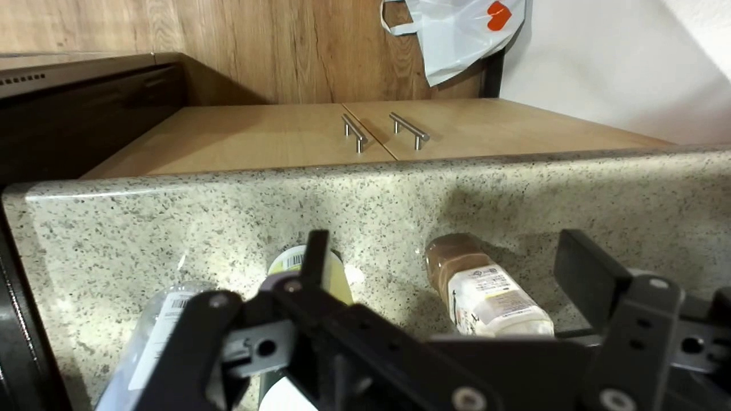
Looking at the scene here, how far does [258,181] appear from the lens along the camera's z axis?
0.410m

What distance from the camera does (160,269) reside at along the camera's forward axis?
420 millimetres

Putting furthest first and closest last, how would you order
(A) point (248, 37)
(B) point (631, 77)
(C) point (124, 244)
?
(A) point (248, 37), (B) point (631, 77), (C) point (124, 244)

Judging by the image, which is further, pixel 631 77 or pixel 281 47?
pixel 281 47

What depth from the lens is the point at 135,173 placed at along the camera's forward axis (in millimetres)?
521

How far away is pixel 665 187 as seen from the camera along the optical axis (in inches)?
20.16

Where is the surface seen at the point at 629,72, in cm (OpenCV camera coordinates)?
(47.7, -24.6, 76.6)

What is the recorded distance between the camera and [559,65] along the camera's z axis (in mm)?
954

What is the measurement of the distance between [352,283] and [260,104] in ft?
2.548

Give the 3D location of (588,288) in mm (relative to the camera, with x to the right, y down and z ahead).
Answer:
(73, 27, 139)

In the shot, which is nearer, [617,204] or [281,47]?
[617,204]

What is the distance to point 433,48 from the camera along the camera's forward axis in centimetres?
109.1

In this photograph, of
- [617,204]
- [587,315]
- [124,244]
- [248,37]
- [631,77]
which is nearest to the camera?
[587,315]

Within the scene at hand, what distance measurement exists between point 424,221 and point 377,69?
86.2cm

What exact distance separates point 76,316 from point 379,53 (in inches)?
39.72

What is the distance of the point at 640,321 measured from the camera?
0.093 metres

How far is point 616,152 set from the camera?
494 mm

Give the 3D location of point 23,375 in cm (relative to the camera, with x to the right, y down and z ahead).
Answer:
(-32.1, 15.8, 39.0)

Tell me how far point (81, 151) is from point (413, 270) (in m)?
0.434

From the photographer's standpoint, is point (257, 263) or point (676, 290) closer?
point (676, 290)

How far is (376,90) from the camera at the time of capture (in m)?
1.236

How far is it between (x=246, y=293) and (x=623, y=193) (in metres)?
0.452

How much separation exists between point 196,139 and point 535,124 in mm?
645
